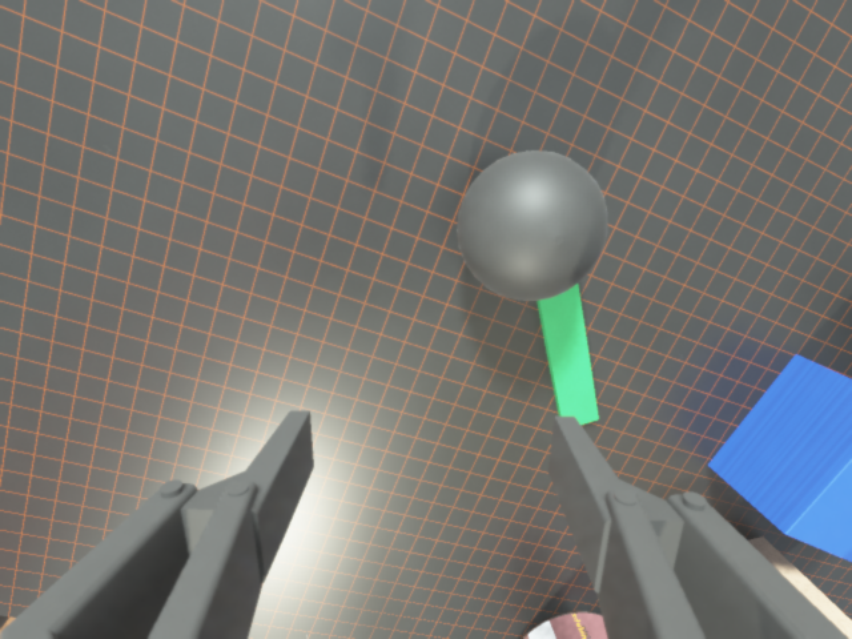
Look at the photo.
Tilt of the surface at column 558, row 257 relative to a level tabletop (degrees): 11°
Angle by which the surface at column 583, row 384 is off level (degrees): 0°
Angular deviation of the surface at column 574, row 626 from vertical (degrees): 0°
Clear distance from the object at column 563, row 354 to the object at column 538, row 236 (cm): 1.2cm
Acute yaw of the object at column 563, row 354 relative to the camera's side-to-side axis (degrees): 75°
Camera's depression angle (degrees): 69°
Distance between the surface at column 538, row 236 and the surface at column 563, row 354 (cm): 9.3cm
